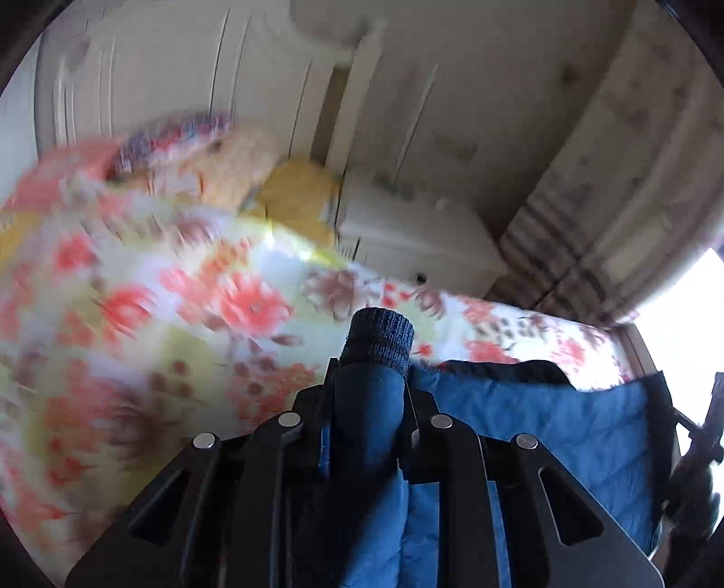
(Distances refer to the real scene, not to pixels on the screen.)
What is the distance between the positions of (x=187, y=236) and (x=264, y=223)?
0.10 metres

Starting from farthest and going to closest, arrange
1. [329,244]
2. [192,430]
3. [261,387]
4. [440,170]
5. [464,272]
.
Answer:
[440,170] → [464,272] → [329,244] → [261,387] → [192,430]

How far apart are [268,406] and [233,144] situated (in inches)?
28.10

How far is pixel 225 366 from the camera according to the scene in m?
0.22

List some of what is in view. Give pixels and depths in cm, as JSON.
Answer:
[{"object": "flowery sheet", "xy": [181, 317], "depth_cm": 20.9}]

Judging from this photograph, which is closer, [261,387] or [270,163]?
[261,387]

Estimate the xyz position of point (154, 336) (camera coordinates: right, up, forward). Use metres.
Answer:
(-0.173, -0.031, 0.183)

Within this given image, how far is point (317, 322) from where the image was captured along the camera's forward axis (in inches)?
11.52

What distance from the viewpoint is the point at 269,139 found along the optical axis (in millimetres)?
739

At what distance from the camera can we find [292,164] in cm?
79.6

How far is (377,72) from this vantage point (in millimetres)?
658

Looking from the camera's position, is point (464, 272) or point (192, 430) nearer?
point (192, 430)

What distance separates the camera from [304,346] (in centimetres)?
26.9

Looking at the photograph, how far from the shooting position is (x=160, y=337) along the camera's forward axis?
0.19 meters

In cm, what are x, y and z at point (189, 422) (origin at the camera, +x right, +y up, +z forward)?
(-13.2, -9.4, 16.8)

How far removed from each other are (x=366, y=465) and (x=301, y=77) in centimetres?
94.9

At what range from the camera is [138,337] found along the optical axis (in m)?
0.17

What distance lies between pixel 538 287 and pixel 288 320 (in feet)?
2.83
